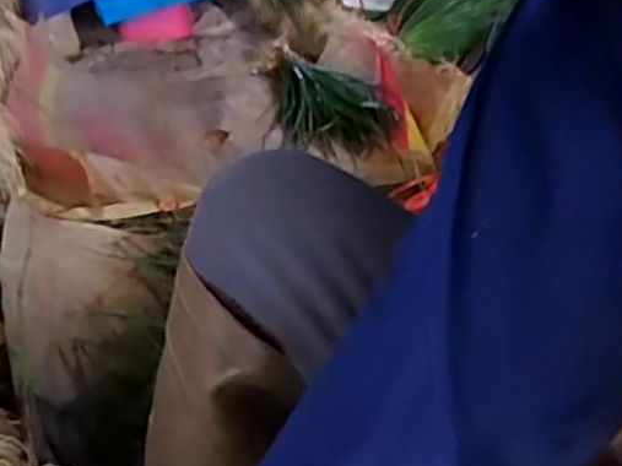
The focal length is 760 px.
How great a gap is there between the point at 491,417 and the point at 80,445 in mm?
613

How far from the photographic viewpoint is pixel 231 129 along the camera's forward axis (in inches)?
63.50

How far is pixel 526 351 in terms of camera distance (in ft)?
0.86

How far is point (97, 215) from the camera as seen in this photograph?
124.8 centimetres

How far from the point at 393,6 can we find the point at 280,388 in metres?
2.11

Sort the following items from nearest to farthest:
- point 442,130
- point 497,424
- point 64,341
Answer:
point 497,424
point 64,341
point 442,130

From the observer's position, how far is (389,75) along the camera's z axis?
1854mm

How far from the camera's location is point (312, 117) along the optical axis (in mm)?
1730

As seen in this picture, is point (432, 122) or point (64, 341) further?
point (432, 122)

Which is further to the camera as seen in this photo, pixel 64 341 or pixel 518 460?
pixel 64 341

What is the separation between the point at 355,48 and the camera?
6.572ft

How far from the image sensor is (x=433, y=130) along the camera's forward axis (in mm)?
1636

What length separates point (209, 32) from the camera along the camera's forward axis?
2.41m

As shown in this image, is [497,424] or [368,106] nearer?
[497,424]

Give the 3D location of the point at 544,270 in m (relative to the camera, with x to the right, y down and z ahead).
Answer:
(0.080, 0.013, 0.259)

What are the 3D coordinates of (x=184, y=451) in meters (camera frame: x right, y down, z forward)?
(-0.078, 0.136, 0.480)

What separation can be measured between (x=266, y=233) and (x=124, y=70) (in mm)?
1755

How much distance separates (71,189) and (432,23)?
130.9cm

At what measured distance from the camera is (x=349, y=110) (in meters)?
1.75

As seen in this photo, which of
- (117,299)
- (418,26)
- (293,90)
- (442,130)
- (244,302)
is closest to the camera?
(244,302)

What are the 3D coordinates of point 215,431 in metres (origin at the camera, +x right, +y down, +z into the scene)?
(-0.058, 0.120, 0.466)

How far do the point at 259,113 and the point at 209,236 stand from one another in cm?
128.7

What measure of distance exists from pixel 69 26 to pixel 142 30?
0.24 meters
